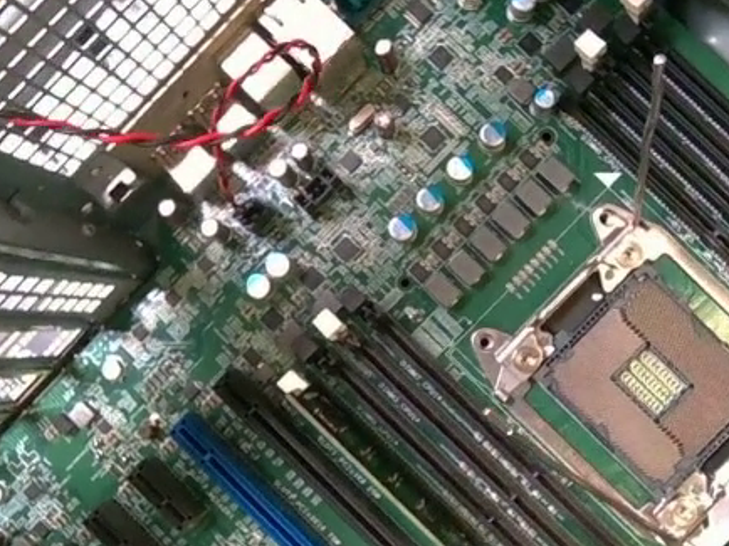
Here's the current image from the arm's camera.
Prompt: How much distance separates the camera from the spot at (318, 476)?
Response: 209 millimetres

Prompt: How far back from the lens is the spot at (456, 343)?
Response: 214 millimetres

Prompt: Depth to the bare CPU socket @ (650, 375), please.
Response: 204 millimetres

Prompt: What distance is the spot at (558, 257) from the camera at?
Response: 212 millimetres

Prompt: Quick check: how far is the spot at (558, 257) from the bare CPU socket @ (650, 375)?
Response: 48 millimetres

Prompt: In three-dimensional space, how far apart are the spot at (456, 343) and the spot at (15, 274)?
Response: 125 millimetres

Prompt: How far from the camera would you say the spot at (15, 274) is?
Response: 168 millimetres

